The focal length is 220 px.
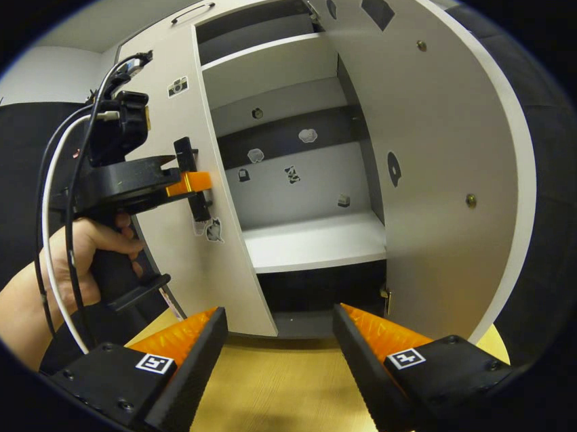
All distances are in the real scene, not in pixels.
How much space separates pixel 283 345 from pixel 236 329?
0.158 metres

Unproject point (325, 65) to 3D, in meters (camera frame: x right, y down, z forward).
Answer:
(0.099, -0.419, 0.407)

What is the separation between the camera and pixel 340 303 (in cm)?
48.7

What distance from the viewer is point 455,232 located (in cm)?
10.6

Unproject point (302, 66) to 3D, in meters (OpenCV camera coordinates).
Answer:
(0.039, -0.404, 0.400)

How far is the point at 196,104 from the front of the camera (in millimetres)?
278

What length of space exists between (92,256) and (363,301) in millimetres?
529

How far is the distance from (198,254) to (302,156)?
39.3 centimetres

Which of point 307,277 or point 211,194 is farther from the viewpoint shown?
point 307,277

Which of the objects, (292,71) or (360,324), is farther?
(292,71)

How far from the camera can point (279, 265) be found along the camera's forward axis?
37.5cm

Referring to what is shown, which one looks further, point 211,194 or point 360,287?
point 360,287

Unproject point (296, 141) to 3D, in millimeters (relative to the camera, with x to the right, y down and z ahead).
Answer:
(24, -232, 564)

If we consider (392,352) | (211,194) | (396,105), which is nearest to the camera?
(392,352)

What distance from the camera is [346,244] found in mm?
395

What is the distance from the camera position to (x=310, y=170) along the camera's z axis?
1.908 ft

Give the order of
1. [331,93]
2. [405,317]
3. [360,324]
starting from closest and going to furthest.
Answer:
1. [360,324]
2. [405,317]
3. [331,93]

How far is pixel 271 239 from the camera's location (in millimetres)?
515

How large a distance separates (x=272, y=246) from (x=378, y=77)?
40.4cm

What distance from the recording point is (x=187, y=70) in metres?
0.261

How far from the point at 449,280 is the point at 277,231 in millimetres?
464

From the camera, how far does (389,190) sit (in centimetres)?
25.8

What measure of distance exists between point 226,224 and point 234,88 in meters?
0.416
